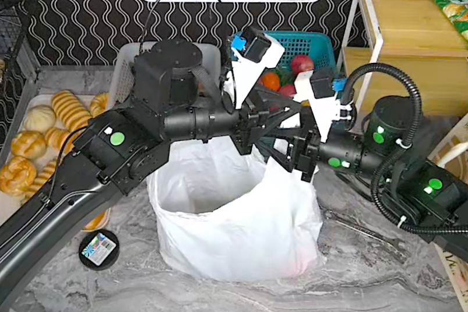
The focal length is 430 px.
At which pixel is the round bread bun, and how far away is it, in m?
(20, 174), 0.964 m
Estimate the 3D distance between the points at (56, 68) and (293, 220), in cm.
83.3
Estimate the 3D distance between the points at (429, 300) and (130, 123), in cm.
71.1
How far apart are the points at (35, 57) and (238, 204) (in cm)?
83.9
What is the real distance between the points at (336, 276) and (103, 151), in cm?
61.7
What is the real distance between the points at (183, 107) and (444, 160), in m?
0.516
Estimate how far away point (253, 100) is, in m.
0.530
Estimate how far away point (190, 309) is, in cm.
83.4
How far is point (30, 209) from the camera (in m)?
0.433
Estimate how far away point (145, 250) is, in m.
0.907
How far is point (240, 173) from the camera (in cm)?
85.8
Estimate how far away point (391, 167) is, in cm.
53.6
